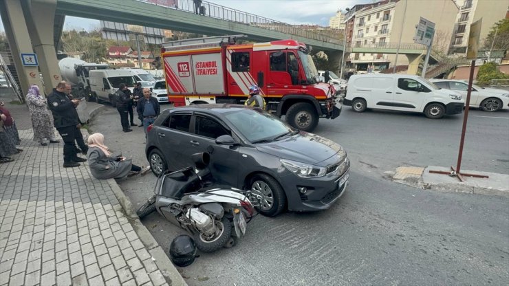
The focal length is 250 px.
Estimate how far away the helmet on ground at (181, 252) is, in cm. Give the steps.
Edge pixels: (183, 234), (183, 267)
Real size ≈ 35.6 cm
Apparent size = 267 - 234 = 33 px
Depth = focal length * real size / apparent size = 250 * 35.6 / 33 = 269.7 cm
